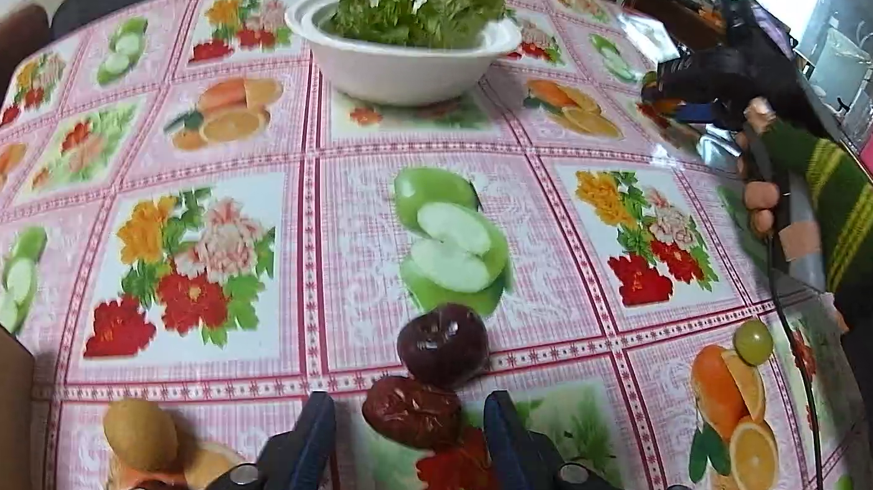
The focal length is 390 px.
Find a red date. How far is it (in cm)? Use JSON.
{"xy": [408, 411], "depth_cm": 11.2}
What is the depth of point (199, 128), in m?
0.20
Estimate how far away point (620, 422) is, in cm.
13.0
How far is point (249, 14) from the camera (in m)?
0.25
